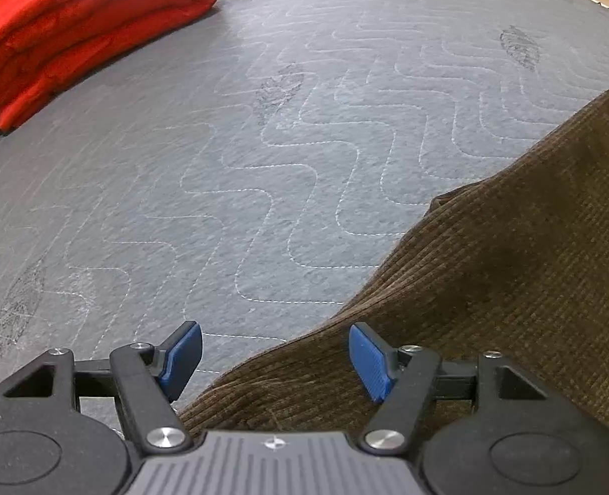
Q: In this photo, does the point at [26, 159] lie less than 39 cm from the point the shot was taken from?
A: no
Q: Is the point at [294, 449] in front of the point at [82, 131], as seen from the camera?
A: yes
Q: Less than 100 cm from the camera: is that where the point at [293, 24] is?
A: yes
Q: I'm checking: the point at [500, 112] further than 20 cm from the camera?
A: yes
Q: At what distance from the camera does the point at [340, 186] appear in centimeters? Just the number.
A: 38.8
